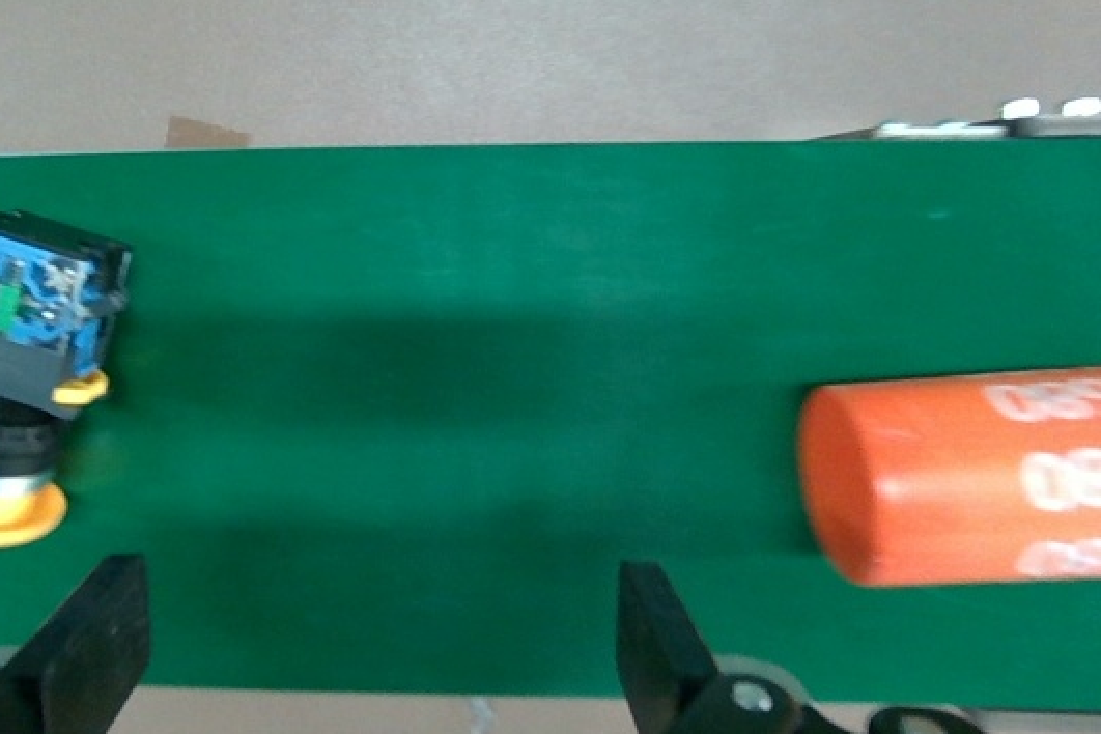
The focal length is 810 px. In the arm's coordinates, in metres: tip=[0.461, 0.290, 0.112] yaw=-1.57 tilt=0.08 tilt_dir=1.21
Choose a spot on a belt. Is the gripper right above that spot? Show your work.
Belt: pixel (438, 432)
Going straight down, the gripper lands at: (413, 498)
Error right in the image ≈ 0.006 m
Error up in the image ≈ 0.018 m
Image right, in the arm's axes = (cos(yaw), sin(yaw)) = (cos(-1.57), sin(-1.57)) = (0.001, -1.000)
Image up, in the arm's axes = (-sin(yaw), cos(yaw)) = (1.000, 0.001)
Move = error right × image right + error up × image up = 0.006 × (0.001, -1.000) + 0.018 × (1.000, 0.001) = (0.018, -0.006) m
Goal = tip + move = (0.461, 0.290) + (0.018, -0.006) = (0.479, 0.284) m
Distance to move = √(0.018² + (-0.006)²) = 0.019 m
Lined up (within 0.02 m)? 0.019 < 0.02, so yes
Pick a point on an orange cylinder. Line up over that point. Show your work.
Orange cylinder: pixel (956, 484)
Going straight down, the gripper lands at: (413, 498)
Error right in the image ≈ 0.123 m
Error up in the image ≈ 0.014 m
Image right, in the arm's axes = (cos(yaw), sin(yaw)) = (cos(-1.57), sin(-1.57)) = (0.001, -1.000)
Image up, in the arm's axes = (-sin(yaw), cos(yaw)) = (1.000, 0.001)
Move = error right × image right + error up × image up = 0.123 × (0.001, -1.000) + 0.014 × (1.000, 0.001) = (0.014, -0.123) m
Goal = tip + move = (0.461, 0.290) + (0.014, -0.123) = (0.475, 0.167) m
Distance to move = √(0.014² + (-0.123)²) = 0.124 m
Lined up already (within 0.02 m)? 0.124 ≥ 0.02, so no
